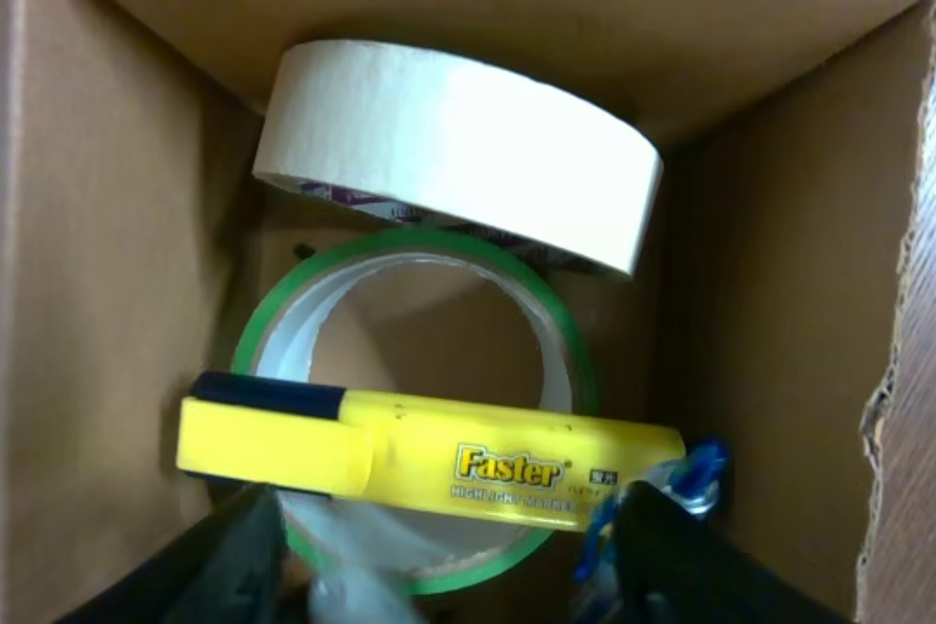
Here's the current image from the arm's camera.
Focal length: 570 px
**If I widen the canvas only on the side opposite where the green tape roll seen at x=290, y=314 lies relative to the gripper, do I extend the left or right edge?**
right

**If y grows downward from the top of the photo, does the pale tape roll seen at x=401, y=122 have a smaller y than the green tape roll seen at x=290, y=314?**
yes

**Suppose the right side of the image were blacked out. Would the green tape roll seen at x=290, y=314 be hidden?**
no

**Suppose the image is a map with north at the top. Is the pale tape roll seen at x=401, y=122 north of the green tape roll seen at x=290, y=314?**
yes

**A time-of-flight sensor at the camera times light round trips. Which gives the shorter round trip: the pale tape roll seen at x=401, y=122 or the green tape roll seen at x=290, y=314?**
the pale tape roll

